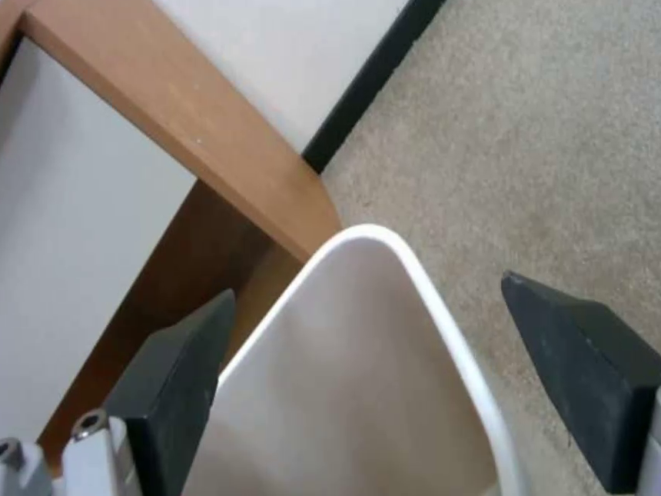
The z-distance from the camera to the surface at column 17, row 177 is 32.4 centimeters.
The surface at column 315, row 37 has a depth from the camera of 68.1 centimeters.
Of the surface at column 406, row 216 and the surface at column 235, row 185, the one with the larger depth is the surface at column 406, row 216.
Comparing the surface at column 92, row 73 with the surface at column 124, row 58, the object at greater depth is the surface at column 124, row 58.
Along the camera's viewing axis, the surface at column 101, row 53 is 33.7 centimeters out.
The estimated distance from the surface at column 315, row 37 to the surface at column 124, row 58 is 38.9 centimeters.
